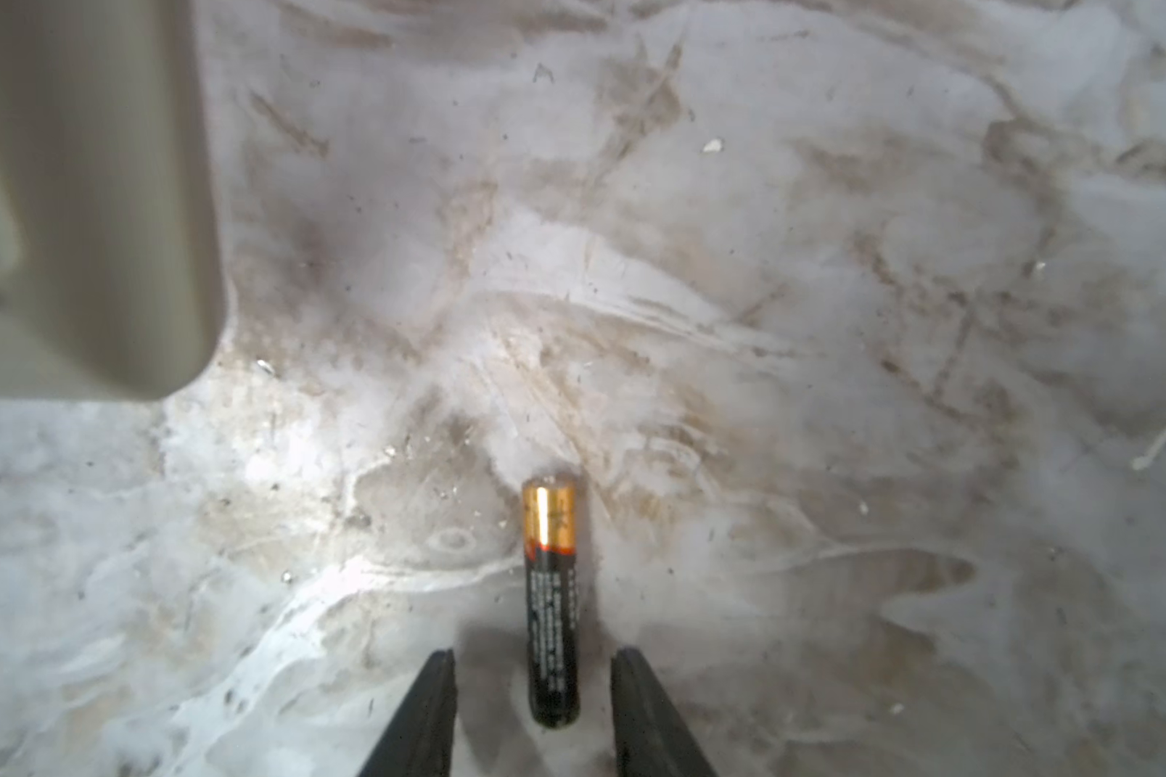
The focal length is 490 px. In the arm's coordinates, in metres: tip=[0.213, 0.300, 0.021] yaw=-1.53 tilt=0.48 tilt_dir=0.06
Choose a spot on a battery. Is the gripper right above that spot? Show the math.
Battery: at (552, 600)
Spot straight below the gripper: (530, 671)
Error right in the picture: about 0.005 m
Error up in the picture: about 0.013 m
Picture right, in the arm's axes = (cos(yaw), sin(yaw)) = (cos(-1.53), sin(-1.53)) = (0.041, -0.999)
Picture up, in the arm's axes = (-sin(yaw), cos(yaw)) = (0.999, 0.041)
Move = error right * picture right + error up * picture up = 0.005 * (0.041, -0.999) + 0.013 * (0.999, 0.041) = (0.013, -0.004) m
Target = tip + move = (0.213, 0.300) + (0.013, -0.004) = (0.226, 0.296) m
Length of the move = sqrt(0.013^2 + (-0.004)^2) = 0.014 m
Lined up (within 0.02 m)? 0.014 < 0.02, so yes
